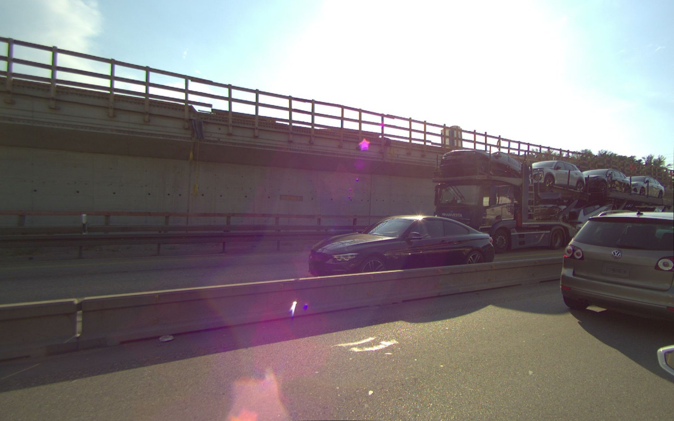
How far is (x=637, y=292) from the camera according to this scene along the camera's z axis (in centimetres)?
409

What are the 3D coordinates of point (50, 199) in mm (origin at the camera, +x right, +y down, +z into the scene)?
(-10480, -457, 12505)

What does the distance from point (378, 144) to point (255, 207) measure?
7.19m

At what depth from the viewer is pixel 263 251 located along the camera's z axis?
11.8 metres

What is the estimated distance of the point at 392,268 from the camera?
5.71m

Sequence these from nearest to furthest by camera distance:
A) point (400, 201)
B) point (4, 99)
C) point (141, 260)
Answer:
1. point (141, 260)
2. point (4, 99)
3. point (400, 201)

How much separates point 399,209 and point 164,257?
45.8ft

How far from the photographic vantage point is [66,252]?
10.7 m

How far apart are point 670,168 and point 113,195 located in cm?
5301

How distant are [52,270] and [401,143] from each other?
52.7ft

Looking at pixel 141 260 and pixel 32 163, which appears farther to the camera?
pixel 32 163

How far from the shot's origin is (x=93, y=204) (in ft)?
43.2

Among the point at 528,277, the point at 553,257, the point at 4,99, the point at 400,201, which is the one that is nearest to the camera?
the point at 553,257

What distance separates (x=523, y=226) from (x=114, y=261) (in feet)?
48.5

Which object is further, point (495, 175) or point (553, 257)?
point (495, 175)

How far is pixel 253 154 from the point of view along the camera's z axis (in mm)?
15704

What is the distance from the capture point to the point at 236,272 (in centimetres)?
784

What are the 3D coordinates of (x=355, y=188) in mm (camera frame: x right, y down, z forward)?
(903, -1316, 19186)

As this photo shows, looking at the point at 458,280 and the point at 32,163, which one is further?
the point at 32,163

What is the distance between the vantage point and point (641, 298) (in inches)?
161

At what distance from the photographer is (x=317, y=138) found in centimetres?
1671

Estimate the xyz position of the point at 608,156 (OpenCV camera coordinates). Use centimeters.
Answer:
(2460, -500, 3163)

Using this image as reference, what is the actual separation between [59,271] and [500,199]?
538 inches
